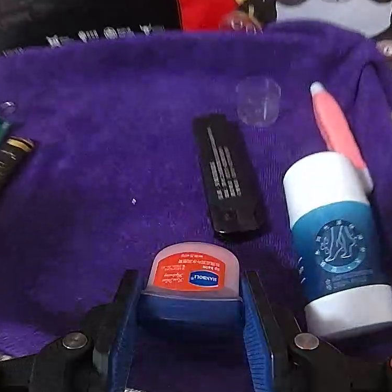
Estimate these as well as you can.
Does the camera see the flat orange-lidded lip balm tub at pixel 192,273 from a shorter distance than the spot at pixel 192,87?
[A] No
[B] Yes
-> [B] Yes
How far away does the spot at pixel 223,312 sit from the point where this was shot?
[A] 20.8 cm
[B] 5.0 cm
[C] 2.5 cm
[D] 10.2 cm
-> [D] 10.2 cm
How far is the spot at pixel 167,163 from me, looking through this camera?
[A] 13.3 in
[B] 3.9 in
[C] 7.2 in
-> [C] 7.2 in
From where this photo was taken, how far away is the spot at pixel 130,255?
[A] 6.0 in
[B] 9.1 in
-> [A] 6.0 in
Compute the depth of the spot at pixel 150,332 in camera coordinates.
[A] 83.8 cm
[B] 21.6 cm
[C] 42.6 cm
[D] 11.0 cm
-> [D] 11.0 cm
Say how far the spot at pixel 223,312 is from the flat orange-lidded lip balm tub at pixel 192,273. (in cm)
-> 1.8 cm.
